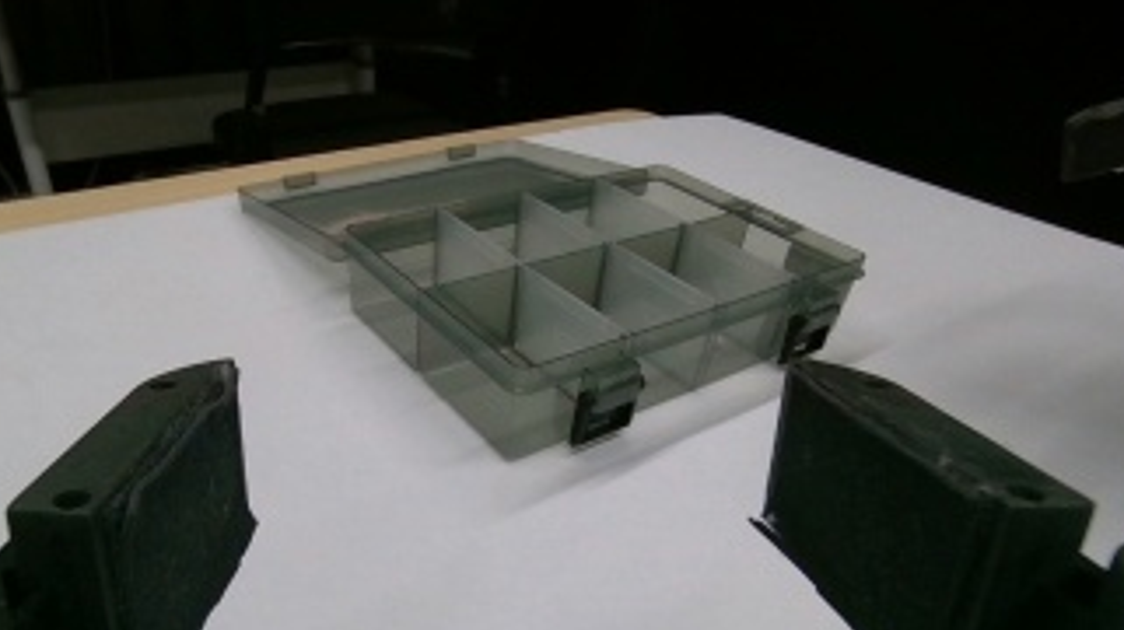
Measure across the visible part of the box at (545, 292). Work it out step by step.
Real size: about 21.9 cm
Opposite edges: (370, 323), (839, 241)
Apparent size = sqrt((839 - 370)^2 + (323 - 241)^2) = 476 px
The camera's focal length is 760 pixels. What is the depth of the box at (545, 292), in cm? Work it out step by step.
Distance = focal length * real size / apparent size = 760 * 21.9 / 476 = 35.0 cm
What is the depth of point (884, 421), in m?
0.087
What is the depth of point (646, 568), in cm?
23.6
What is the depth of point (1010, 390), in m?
0.335
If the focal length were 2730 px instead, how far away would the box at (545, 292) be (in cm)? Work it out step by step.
Distance = focal length * real size / apparent size = 2730 * 21.9 / 476 = 125.6 cm
